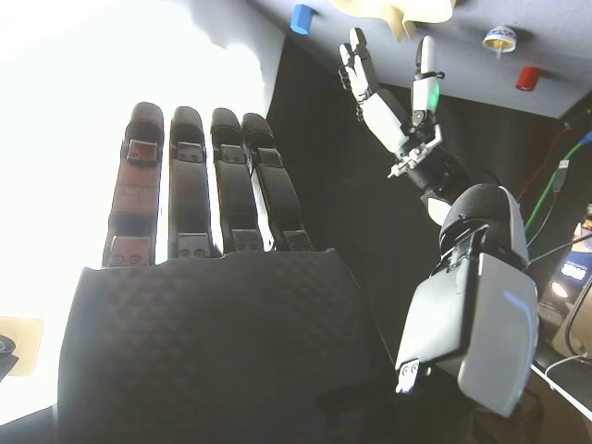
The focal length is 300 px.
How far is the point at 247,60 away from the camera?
0.566 metres

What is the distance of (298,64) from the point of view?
0.671 meters

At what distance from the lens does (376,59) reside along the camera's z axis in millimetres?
609

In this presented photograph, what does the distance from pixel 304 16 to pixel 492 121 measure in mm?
508

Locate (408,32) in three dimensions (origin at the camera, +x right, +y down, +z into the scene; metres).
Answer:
(0.171, -0.317, 0.439)

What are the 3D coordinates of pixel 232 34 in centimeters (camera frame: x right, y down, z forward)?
(-11.8, -37.0, 52.0)

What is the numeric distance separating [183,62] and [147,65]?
63 mm

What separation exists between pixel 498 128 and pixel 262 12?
1.931 ft

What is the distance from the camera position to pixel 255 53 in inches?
22.62

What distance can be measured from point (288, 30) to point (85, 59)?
38.5 centimetres

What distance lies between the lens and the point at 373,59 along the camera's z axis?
61.3 cm

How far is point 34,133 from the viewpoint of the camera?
360 millimetres

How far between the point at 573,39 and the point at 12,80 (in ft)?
2.321

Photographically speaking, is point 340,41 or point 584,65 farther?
point 340,41

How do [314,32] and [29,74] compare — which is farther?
[314,32]

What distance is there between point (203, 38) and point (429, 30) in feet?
1.205

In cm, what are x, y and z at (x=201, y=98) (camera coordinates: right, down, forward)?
(-17.3, -25.1, 52.1)

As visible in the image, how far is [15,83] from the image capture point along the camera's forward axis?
32.9 centimetres

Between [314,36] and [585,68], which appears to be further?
[314,36]

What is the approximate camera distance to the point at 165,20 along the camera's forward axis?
1.401 ft

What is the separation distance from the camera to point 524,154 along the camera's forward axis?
0.673m
